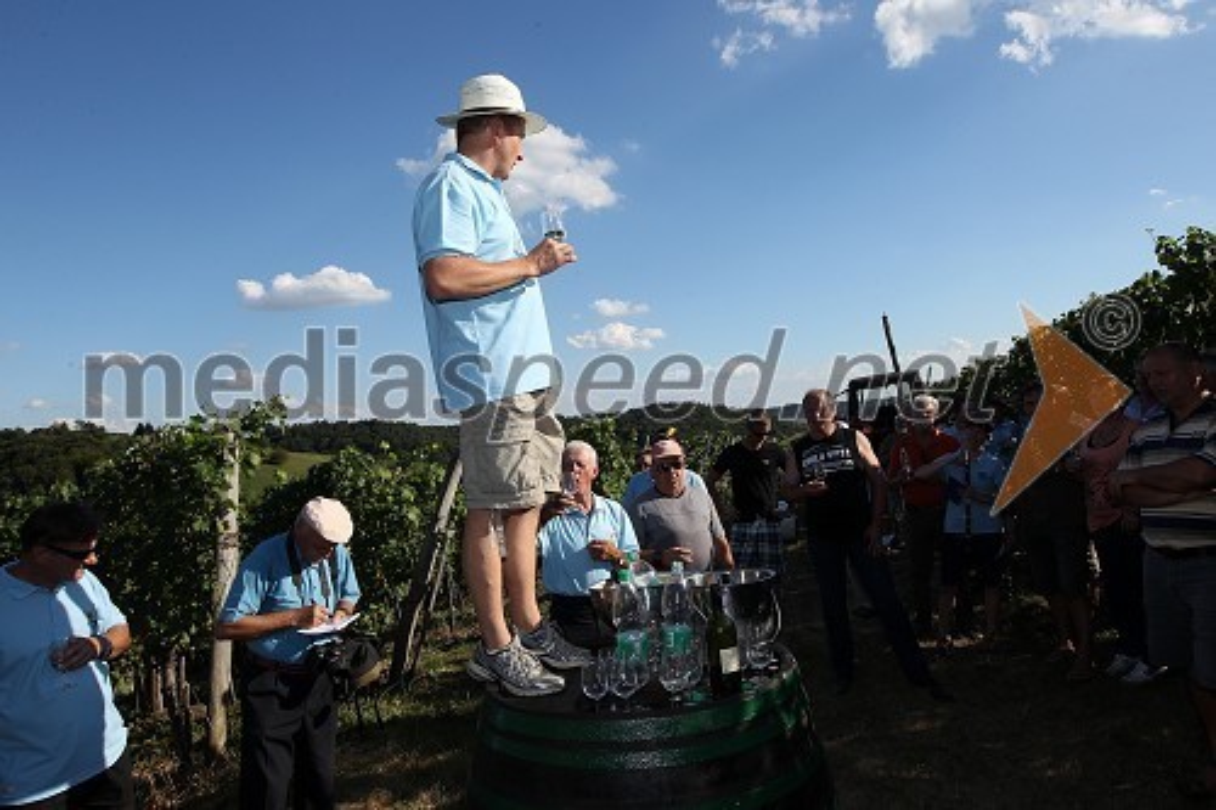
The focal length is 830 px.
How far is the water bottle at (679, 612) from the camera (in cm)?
242.0
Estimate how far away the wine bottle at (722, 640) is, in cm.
213.7
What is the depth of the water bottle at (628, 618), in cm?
238.3
